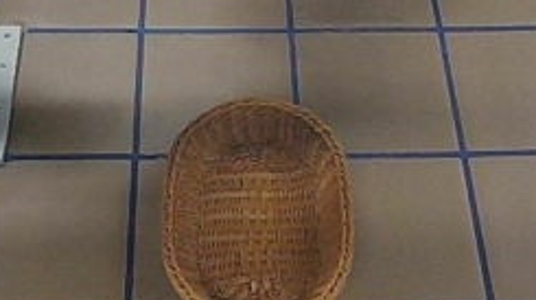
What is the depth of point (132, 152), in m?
1.182
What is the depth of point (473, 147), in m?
1.184
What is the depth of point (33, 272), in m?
1.089
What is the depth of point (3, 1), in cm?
132.9
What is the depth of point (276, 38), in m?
1.289
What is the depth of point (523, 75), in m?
1.245
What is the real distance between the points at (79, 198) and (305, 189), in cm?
31.9
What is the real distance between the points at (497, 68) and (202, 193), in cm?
51.0
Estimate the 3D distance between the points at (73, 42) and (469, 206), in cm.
65.8
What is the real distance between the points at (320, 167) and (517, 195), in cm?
28.5
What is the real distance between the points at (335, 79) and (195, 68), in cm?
21.8
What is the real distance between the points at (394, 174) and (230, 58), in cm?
31.7
